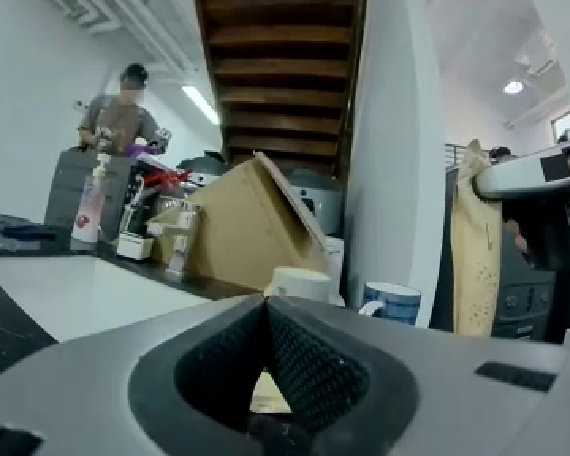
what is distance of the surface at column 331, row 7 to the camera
Roughly 1.238 m
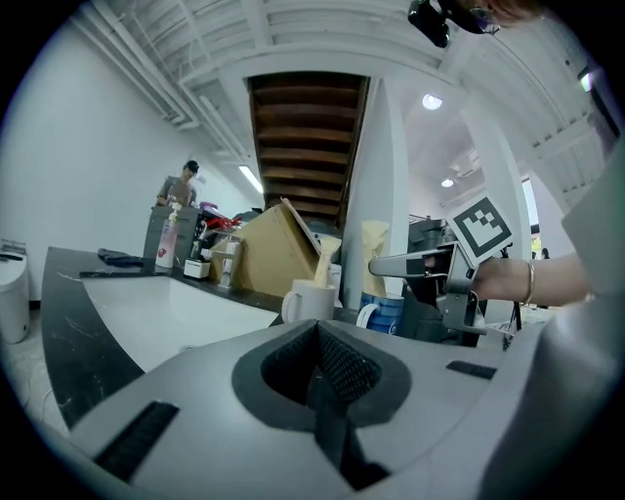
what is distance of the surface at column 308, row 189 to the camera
Roughly 2.204 m
